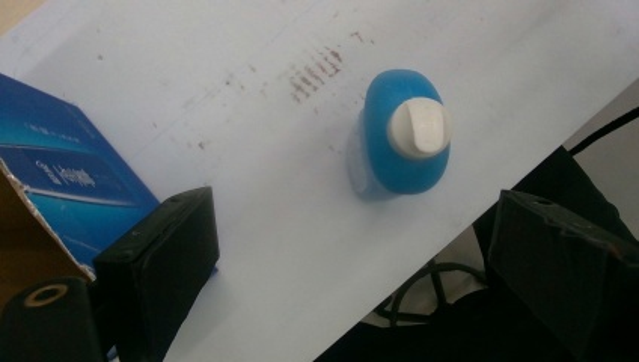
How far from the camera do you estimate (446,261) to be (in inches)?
35.78

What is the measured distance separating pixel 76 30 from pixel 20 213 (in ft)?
0.72

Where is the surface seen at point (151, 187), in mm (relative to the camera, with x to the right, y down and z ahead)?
(-186, 7, 360)

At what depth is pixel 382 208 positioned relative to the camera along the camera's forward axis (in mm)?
358

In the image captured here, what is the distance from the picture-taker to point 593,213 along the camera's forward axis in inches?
18.13

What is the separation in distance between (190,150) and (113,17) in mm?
180

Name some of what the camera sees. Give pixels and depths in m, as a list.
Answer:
- blue bottle (407, 144): 0.168 m

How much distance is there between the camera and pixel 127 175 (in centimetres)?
33.7

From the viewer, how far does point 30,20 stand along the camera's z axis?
0.37 meters

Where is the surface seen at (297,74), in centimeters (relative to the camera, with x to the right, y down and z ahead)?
(-2.5, -12.0, 36.6)

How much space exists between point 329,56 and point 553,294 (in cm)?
34.0

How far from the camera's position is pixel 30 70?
0.37 meters

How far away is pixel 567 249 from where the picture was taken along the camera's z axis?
0.07 meters

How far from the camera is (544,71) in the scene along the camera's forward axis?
366 mm

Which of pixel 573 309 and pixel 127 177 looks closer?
pixel 573 309

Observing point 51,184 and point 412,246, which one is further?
point 412,246

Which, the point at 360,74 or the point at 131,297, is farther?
the point at 360,74

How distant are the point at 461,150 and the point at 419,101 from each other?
0.22m
